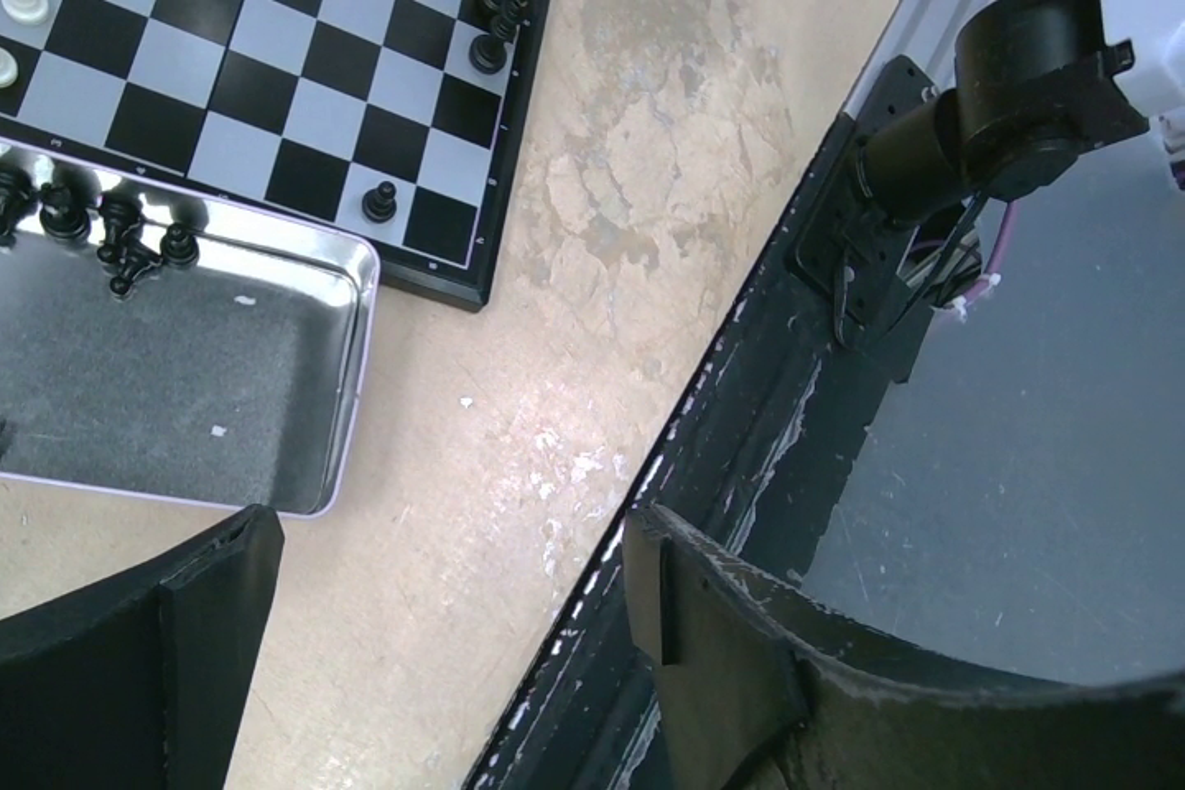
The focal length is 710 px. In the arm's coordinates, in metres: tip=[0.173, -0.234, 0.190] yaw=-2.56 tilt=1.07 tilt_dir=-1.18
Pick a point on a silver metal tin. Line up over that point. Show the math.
Silver metal tin: at (175, 394)
Spot straight below the gripper: (340, 536)
Offset right in the picture ≈ -0.072 m
Offset up in the picture ≈ 0.057 m
Picture right, in the arm's axes = (cos(yaw), sin(yaw)) = (cos(-2.56), sin(-2.56)) = (-0.836, -0.549)
Picture up, in the arm's axes = (-sin(yaw), cos(yaw)) = (0.549, -0.836)
Move = offset right * picture right + offset up * picture up = -0.072 * (-0.836, -0.549) + 0.057 * (0.549, -0.836) = (0.091, -0.008) m
Goal = tip + move = (0.173, -0.234) + (0.091, -0.008) = (0.264, -0.242) m
Length of the move = sqrt(0.091^2 + (-0.008)^2) = 0.091 m
Lined up before the move (within 0.02 m)? 0.091 >= 0.02, so no
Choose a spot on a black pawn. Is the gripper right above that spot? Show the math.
Black pawn: at (377, 201)
Spot straight below the gripper: (340, 536)
Offset right in the picture ≈ 0.004 m
Offset up in the picture ≈ 0.144 m
Picture right, in the arm's axes = (cos(yaw), sin(yaw)) = (cos(-2.56), sin(-2.56)) = (-0.836, -0.549)
Picture up, in the arm's axes = (-sin(yaw), cos(yaw)) = (0.549, -0.836)
Move = offset right * picture right + offset up * picture up = 0.004 * (-0.836, -0.549) + 0.144 * (0.549, -0.836) = (0.076, -0.123) m
Goal = tip + move = (0.173, -0.234) + (0.076, -0.123) = (0.249, -0.357) m
Length of the move = sqrt(0.076^2 + (-0.123)^2) = 0.145 m
Lined up (within 0.02 m)? 0.145 >= 0.02, so no
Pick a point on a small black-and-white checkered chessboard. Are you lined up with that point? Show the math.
Small black-and-white checkered chessboard: at (280, 102)
Spot straight below the gripper: (340, 536)
Offset right in the picture ≈ -0.040 m
Offset up in the picture ≈ 0.189 m
Picture right, in the arm's axes = (cos(yaw), sin(yaw)) = (cos(-2.56), sin(-2.56)) = (-0.836, -0.549)
Picture up, in the arm's axes = (-sin(yaw), cos(yaw)) = (0.549, -0.836)
Move = offset right * picture right + offset up * picture up = -0.040 * (-0.836, -0.549) + 0.189 * (0.549, -0.836) = (0.137, -0.136) m
Goal = tip + move = (0.173, -0.234) + (0.137, -0.136) = (0.310, -0.370) m
Length of the move = sqrt(0.137^2 + (-0.136)^2) = 0.193 m
Lined up (within 0.02 m)? 0.193 >= 0.02, so no
